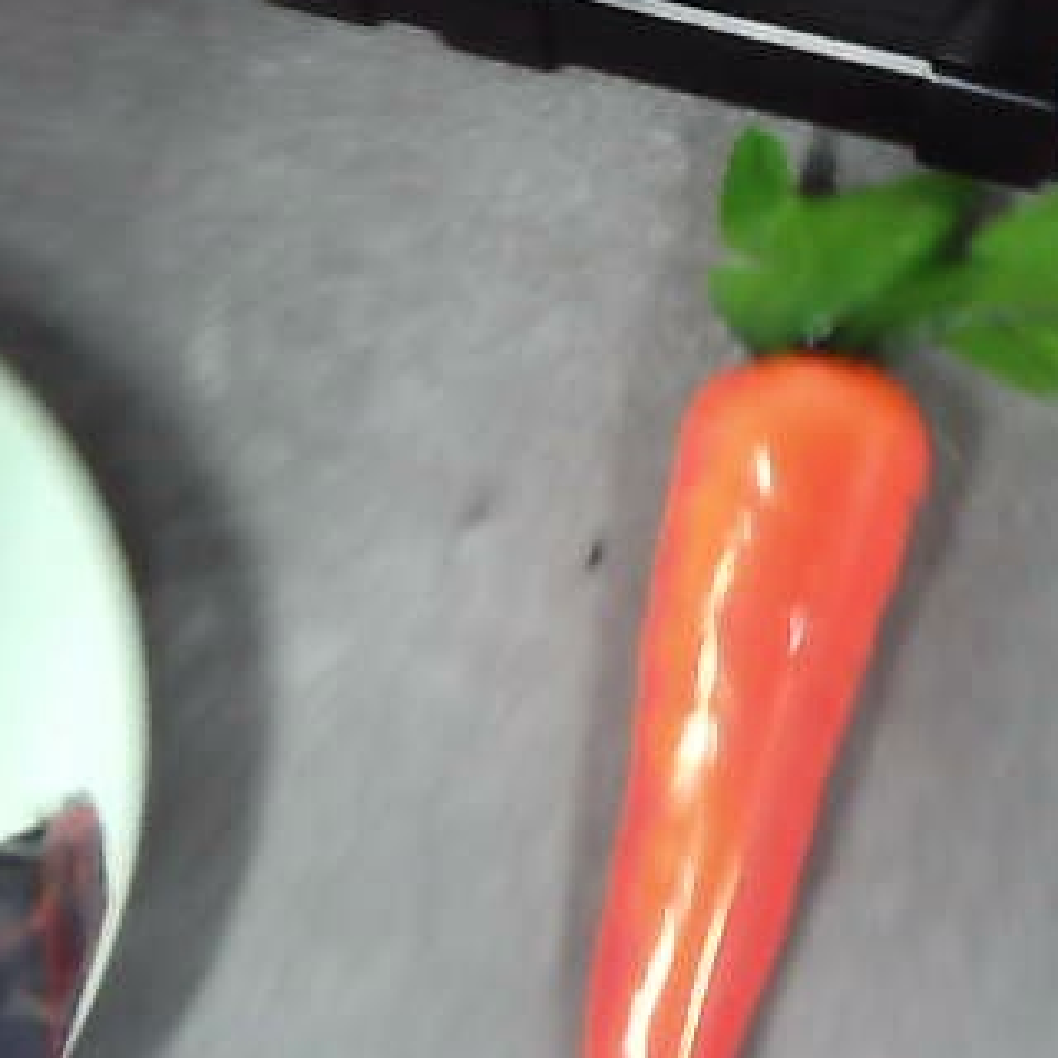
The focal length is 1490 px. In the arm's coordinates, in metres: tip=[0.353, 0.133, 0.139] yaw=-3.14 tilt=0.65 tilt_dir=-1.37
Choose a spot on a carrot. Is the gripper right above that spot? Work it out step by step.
Carrot: pixel (735, 735)
Going straight down, the gripper lands at: (717, 900)
Error right in the image ≈ 0.004 m
Error up in the image ≈ 0.025 m
Image right, in the arm's axes = (cos(yaw), sin(yaw)) = (cos(-3.14), sin(-3.14)) = (-1.000, -0.002)
Image up, in the arm's axes = (-sin(yaw), cos(yaw)) = (0.002, -1.000)
Move = error right · image right + error up · image up = 0.004 · (-1.000, -0.002) + 0.025 · (0.002, -1.000) = (-0.004, -0.025) m
New position = tip + move = (0.353, 0.133) + (-0.004, -0.025) = (0.349, 0.108) m
Length of the move = √((-0.004)² + (-0.025)²) = 0.025 m
Lined up (within 0.02 m)? 0.025 ≥ 0.02, so no
